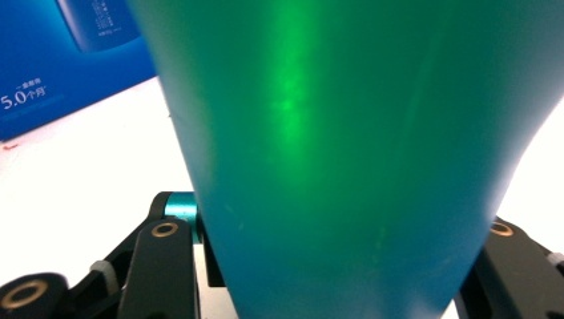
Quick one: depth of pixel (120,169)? The depth is 21.9 cm.
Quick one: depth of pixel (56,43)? The depth is 25.0 cm.
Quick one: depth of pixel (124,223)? The depth is 18.1 cm.
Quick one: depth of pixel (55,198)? The depth is 20.0 cm.
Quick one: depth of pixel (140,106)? The depth is 28.5 cm.
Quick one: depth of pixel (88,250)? The depth is 16.8 cm.
